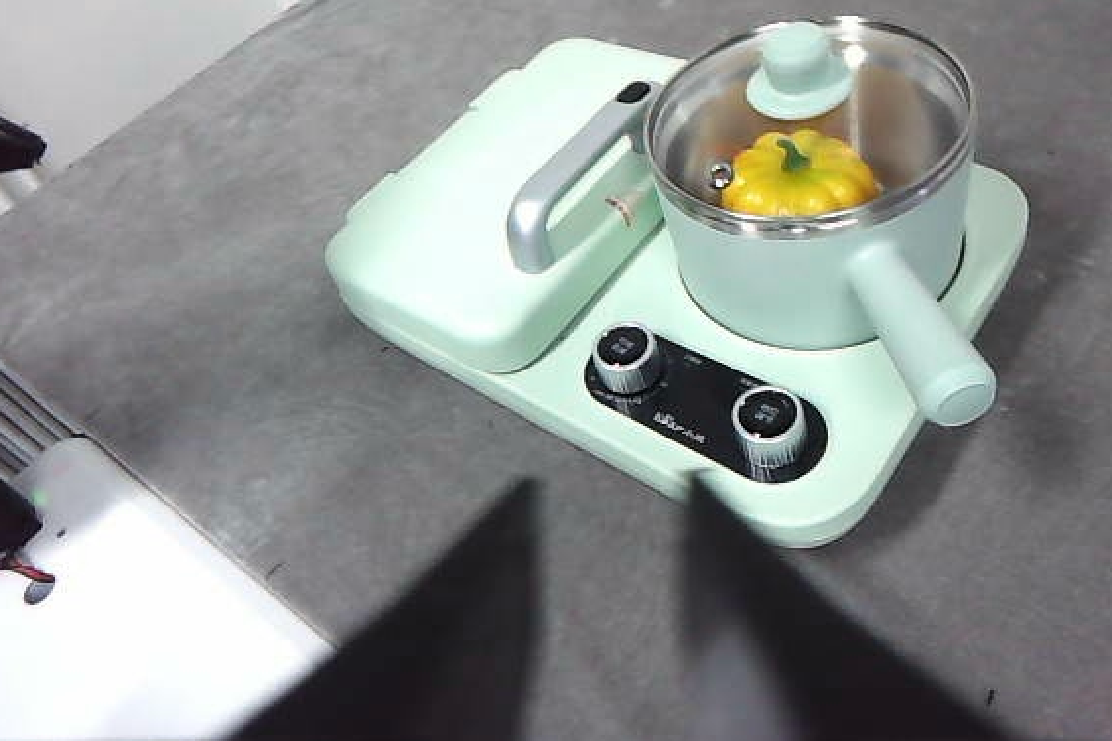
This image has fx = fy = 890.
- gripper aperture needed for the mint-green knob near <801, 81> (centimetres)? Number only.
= 4.4
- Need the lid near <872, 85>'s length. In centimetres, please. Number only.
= 15.4
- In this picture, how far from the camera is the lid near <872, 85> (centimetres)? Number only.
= 45.6
